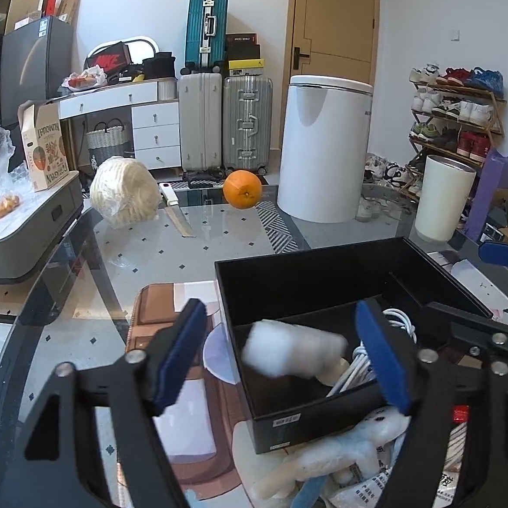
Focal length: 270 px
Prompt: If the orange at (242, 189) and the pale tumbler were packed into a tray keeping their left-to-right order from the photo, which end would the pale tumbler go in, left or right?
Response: Right.

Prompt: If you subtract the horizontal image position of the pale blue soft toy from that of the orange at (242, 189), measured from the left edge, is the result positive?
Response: No.

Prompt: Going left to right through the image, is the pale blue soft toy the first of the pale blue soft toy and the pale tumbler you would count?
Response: Yes.

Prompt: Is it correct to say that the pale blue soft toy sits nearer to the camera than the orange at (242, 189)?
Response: Yes.

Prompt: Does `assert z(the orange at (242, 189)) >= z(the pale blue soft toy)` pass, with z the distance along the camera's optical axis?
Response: Yes.

